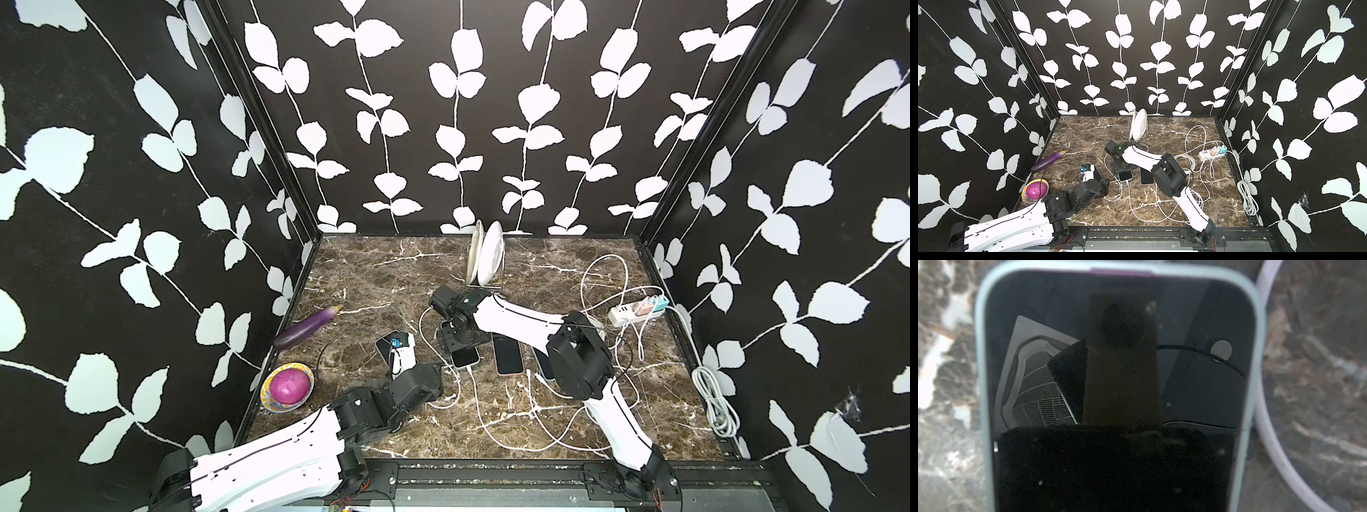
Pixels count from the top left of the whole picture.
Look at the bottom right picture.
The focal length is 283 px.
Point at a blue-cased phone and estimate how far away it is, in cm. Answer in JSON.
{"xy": [1115, 404], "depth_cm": 7.9}
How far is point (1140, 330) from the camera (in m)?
0.077
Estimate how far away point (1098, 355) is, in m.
0.078
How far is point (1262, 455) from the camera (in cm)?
9.0
